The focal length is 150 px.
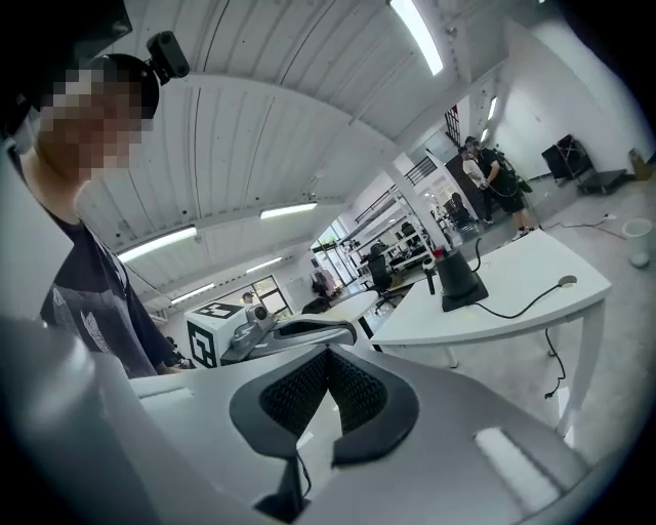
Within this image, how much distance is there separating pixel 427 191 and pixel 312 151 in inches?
267.08

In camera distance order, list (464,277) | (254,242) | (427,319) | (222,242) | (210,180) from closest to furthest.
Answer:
(464,277) → (427,319) → (210,180) → (222,242) → (254,242)

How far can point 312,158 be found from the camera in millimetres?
2155

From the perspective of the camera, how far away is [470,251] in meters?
2.495

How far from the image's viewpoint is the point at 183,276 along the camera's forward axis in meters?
2.877

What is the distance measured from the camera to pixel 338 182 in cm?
321.0

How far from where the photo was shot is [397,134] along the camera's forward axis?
242.9 cm

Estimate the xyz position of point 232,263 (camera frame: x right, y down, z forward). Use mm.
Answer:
(-2510, -68, 3679)

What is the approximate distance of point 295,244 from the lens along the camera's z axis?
471.0cm

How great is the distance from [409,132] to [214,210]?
12.527ft

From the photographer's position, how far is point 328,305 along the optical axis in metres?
2.090

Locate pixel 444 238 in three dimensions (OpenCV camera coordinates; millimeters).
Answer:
(2360, -553, 2688)

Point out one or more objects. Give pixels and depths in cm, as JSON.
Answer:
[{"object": "kettle", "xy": [456, 273], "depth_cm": 44.2}]

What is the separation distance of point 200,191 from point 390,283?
3.496 metres

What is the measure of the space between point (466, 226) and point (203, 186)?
20.735 feet

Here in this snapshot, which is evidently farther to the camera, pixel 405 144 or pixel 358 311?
pixel 405 144

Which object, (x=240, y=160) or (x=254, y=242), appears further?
(x=254, y=242)

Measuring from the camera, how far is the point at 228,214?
218.5cm
